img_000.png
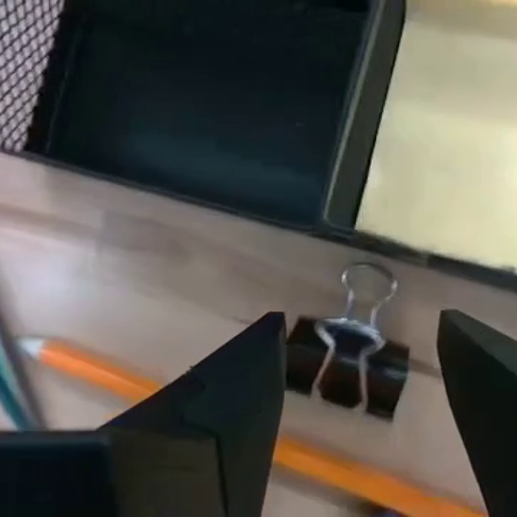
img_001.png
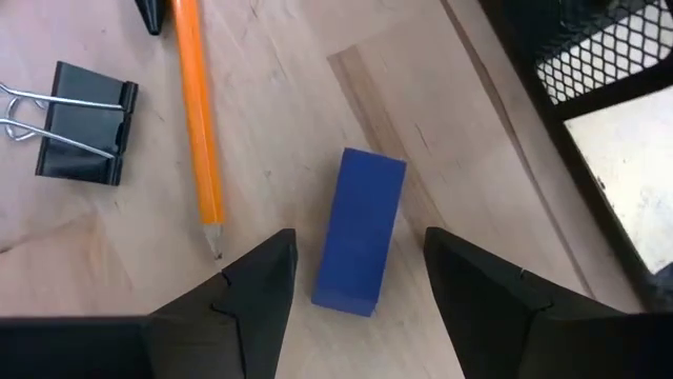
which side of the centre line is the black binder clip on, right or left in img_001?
left
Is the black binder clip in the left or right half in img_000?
right
